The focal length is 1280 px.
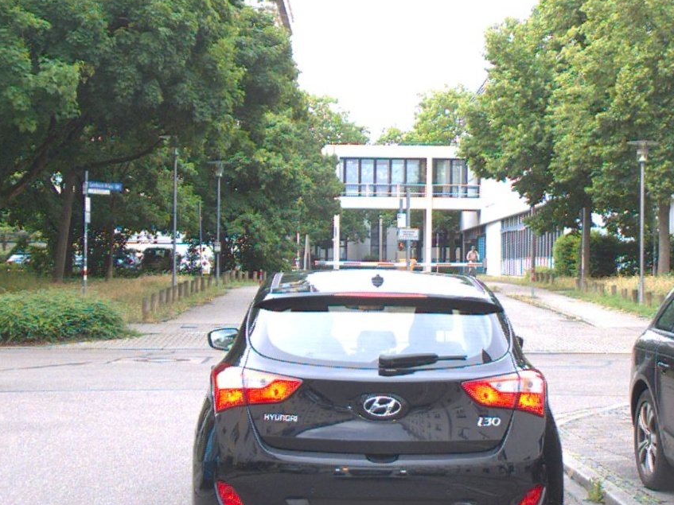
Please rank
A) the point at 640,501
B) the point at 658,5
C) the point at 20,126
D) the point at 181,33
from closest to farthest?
1. the point at 640,501
2. the point at 20,126
3. the point at 181,33
4. the point at 658,5

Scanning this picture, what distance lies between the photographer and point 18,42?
26602mm

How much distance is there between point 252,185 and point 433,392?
2047 inches

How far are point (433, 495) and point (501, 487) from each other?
33 cm

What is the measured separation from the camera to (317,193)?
64.2 metres

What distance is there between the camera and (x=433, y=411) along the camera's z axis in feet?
18.4

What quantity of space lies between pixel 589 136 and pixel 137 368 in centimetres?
2759

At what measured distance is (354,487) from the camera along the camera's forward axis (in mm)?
5526

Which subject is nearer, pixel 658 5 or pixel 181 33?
pixel 181 33

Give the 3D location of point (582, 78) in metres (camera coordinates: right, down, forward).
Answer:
(9.32, -6.28, 48.53)

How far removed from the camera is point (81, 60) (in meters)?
28.5

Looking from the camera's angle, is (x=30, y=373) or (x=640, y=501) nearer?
(x=640, y=501)

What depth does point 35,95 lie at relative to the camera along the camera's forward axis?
26.6m

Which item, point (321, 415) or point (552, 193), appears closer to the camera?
point (321, 415)

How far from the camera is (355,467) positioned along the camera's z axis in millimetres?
5508

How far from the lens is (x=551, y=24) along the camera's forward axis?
159 feet

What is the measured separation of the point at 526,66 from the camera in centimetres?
4880

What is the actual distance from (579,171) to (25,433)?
1404 inches

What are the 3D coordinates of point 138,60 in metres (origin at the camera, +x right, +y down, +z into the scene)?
(-4.35, -4.02, 28.30)

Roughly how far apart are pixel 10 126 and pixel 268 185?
3043 cm

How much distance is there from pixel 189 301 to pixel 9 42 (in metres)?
11.2

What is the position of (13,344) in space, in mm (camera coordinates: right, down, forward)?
(-5897, 1600, 23459)

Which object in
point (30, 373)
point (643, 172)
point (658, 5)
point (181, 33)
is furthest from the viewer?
point (658, 5)
